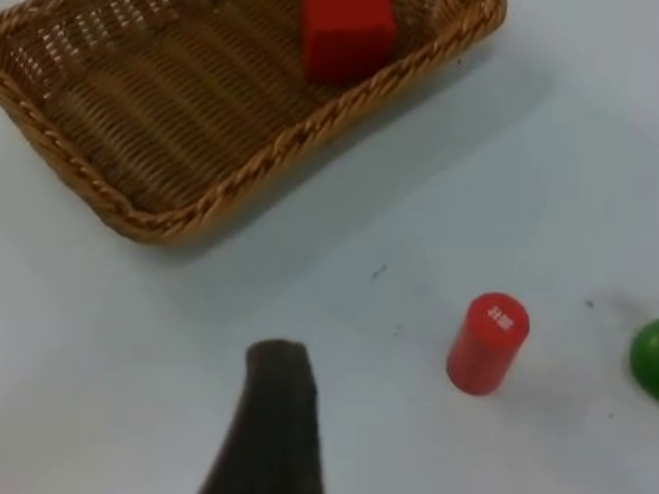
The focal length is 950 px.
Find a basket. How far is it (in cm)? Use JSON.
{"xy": [148, 75], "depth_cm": 61.2}
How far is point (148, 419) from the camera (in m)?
0.49
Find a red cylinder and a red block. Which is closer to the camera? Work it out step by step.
Red cylinder: at (494, 326), depth ≈ 44.9 cm
Red block: at (349, 25), depth ≈ 56.0 cm
Depths: 44.9 < 56.0
Closer: red cylinder
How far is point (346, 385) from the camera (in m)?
0.49
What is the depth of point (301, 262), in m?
0.54
